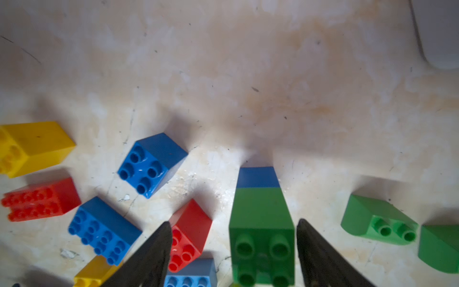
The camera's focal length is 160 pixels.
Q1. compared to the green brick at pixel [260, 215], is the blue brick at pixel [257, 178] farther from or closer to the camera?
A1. farther

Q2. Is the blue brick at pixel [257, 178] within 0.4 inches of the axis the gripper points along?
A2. no

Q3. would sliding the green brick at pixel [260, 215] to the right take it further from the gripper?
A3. yes

